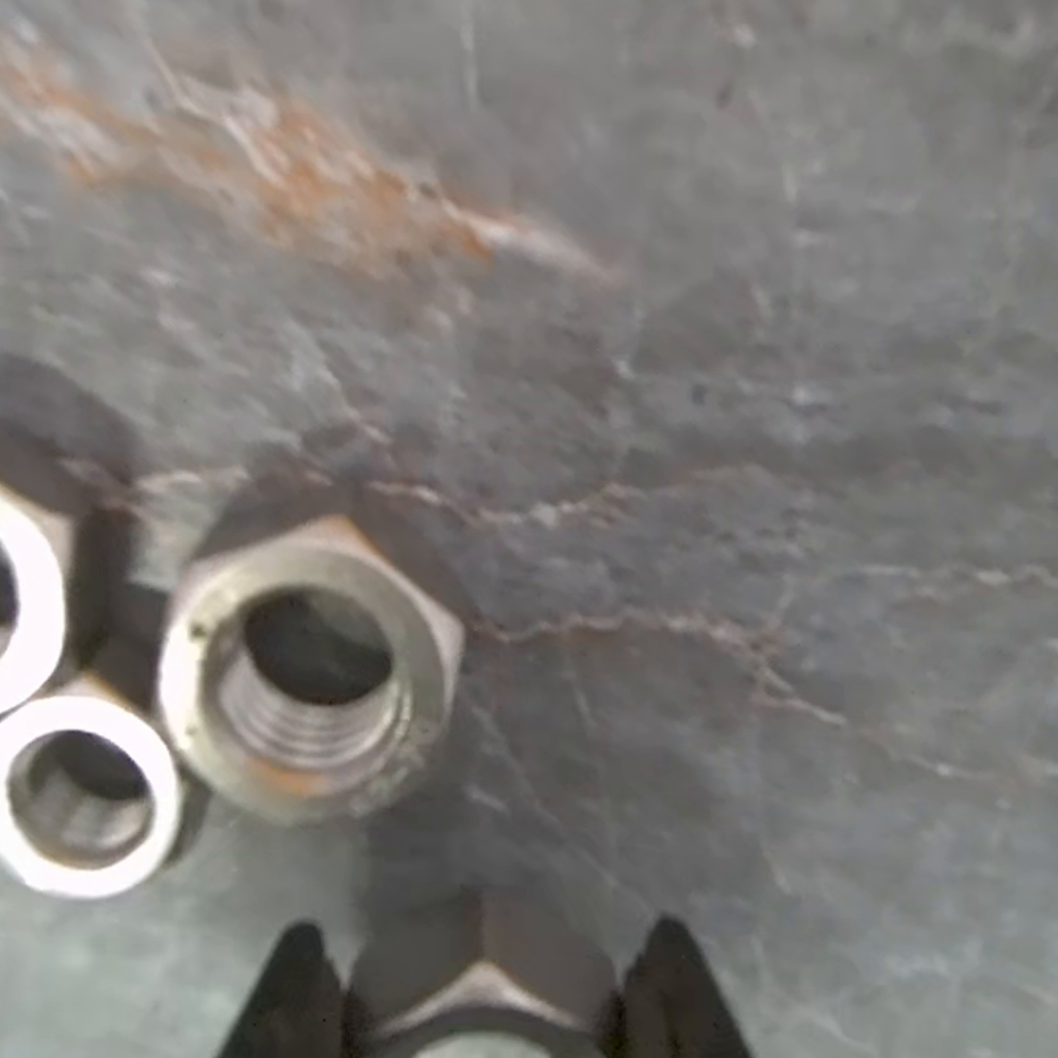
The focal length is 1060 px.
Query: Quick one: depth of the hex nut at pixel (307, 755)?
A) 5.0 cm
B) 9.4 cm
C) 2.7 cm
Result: B
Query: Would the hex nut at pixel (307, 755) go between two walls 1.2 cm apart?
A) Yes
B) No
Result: B
